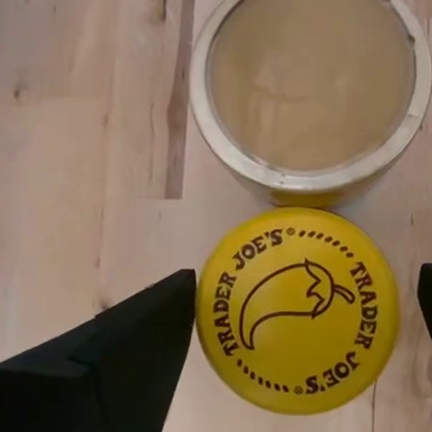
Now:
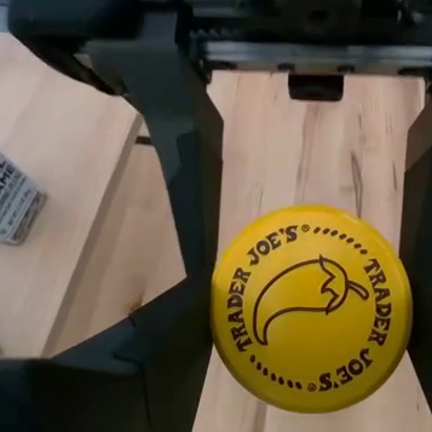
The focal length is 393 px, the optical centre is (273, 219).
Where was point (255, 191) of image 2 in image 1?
out of view
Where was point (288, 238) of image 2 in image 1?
moved
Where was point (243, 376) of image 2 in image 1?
moved
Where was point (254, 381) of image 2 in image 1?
moved
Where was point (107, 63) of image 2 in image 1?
moved
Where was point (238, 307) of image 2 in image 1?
moved
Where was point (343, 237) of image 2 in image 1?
moved
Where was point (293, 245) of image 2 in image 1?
moved
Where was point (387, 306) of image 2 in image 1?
moved
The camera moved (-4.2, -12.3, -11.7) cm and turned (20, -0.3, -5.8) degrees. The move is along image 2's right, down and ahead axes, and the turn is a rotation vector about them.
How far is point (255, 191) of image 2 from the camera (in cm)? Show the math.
Same point in image 1: out of view, so can't triangulate
Depth by eye ≈ 42.7 cm
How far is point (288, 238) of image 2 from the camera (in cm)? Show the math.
Same point in image 1: it moved, so can't triangulate
Depth by eye ≈ 9.4 cm
